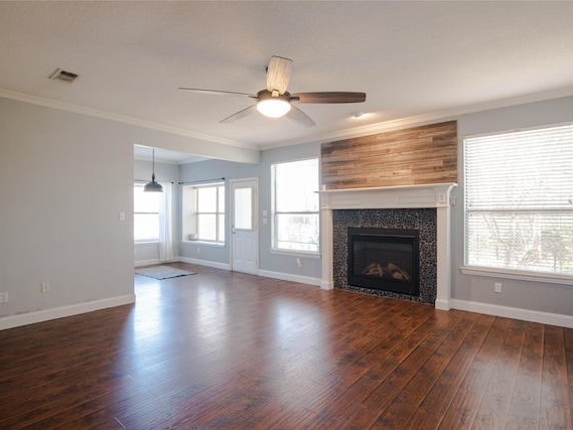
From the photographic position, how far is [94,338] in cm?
338

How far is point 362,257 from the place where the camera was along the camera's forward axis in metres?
5.20

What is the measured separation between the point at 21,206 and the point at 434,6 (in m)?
4.61

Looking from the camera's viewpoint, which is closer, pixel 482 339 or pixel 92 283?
pixel 482 339

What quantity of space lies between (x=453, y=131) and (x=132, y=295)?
5.08 metres

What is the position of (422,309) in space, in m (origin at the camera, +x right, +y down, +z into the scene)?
(1.82, 1.27, 4.21)

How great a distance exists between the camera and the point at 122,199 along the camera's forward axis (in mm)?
4669

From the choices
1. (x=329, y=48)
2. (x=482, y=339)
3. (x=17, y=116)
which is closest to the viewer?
(x=329, y=48)

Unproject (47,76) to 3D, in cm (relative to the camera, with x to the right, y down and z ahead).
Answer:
(-238, -139, 328)

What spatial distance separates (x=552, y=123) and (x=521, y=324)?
2.35m

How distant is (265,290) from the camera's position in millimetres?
5380

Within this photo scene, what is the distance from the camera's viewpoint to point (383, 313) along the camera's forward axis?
4.06 metres

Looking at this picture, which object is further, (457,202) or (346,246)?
(346,246)

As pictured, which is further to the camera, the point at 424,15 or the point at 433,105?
the point at 433,105

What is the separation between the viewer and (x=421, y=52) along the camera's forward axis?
2710 millimetres

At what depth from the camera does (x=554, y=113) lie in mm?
3576

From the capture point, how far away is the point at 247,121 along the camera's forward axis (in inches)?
190

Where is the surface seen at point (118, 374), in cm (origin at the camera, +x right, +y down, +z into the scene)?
(-136, 129, 263)

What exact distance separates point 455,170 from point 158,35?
12.4 feet

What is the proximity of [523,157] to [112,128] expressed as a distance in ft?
17.6

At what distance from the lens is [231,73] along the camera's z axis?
3.11m

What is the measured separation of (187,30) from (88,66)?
4.22 feet

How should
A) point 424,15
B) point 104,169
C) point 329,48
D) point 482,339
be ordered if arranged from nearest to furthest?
point 424,15 → point 329,48 → point 482,339 → point 104,169
